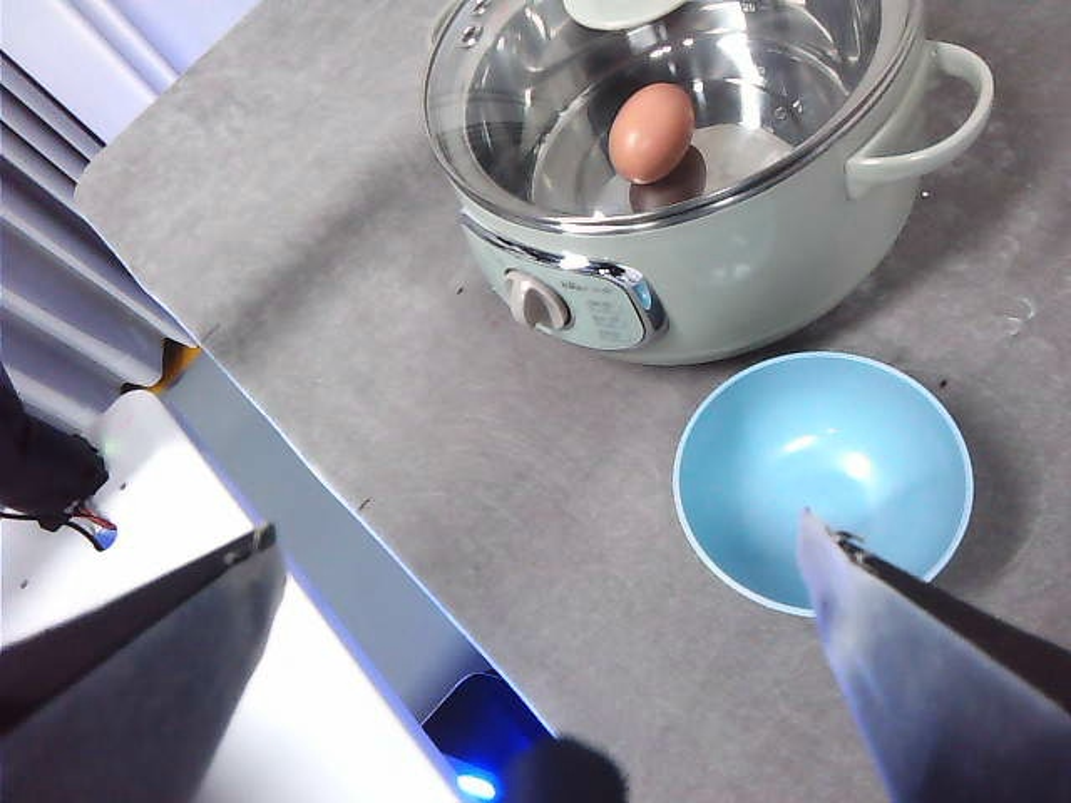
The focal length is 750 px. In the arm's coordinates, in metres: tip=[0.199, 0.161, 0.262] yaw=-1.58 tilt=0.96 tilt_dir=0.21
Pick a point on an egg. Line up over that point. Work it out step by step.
Egg: at (650, 131)
Going straight down, the gripper lands at: (706, 741)
Gap right in the picture ≈ 0.011 m (measured in the arm's xy plane; from this camera angle, the point appears left of the landing spot)
Gap up in the picture ≈ 0.285 m
Picture right, in the arm's axes = (cos(yaw), sin(yaw)) = (cos(-1.58), sin(-1.58)) = (-0.009, -1.000)
Picture up, in the arm's axes = (-sin(yaw), cos(yaw)) = (1.000, -0.009)
Move = gap right * picture right + gap up * picture up = 0.011 * (-0.009, -1.000) + 0.285 * (1.000, -0.009) = (0.285, -0.014) m
Target = tip + move = (0.199, 0.161) + (0.285, -0.014) = (0.484, 0.147) m
Length of the move = sqrt(0.285^2 + (-0.014)^2) = 0.285 m
Lined up to begin with (within 0.02 m)? 0.285 >= 0.02, so no
